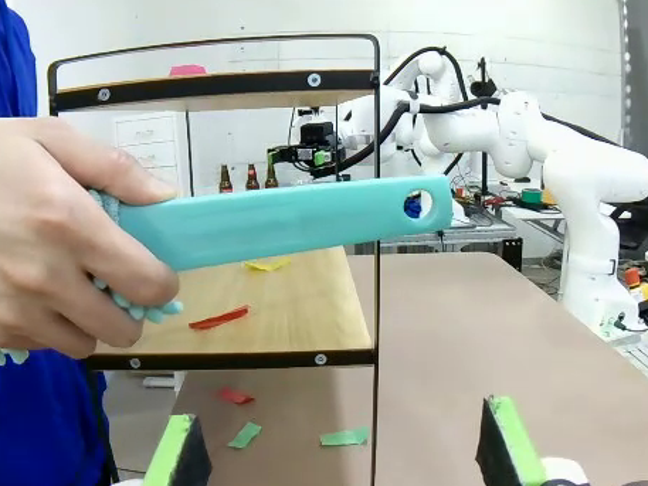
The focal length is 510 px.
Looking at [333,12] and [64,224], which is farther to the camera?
[333,12]

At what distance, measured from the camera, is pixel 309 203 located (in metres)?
0.211

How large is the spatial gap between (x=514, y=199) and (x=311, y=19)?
2114mm

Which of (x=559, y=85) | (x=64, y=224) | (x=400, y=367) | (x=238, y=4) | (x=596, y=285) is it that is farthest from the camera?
(x=559, y=85)

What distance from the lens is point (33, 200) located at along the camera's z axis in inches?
6.39

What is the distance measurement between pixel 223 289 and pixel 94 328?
0.264 meters

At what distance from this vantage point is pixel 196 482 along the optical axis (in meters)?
0.130

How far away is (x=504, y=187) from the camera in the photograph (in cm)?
308.7

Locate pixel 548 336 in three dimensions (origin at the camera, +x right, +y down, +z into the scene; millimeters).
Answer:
(332, 135, 704)

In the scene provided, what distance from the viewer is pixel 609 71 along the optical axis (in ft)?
13.011

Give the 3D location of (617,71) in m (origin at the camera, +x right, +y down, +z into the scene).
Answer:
(2.658, -1.573, 3.971)

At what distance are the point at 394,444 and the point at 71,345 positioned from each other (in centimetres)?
37.3

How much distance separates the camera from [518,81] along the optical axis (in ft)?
12.915

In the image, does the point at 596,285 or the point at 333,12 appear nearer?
the point at 596,285

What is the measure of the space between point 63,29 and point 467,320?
269.1 centimetres

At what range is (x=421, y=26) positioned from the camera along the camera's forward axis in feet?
12.380

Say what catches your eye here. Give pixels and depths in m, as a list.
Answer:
- duster (272, 221): 0.210 m

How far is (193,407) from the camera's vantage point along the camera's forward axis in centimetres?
54.6
